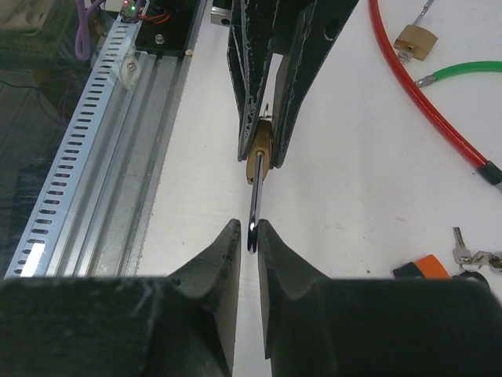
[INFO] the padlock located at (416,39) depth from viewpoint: 42 centimetres
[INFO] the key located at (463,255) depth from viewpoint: 31 centimetres
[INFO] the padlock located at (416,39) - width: 5 centimetres
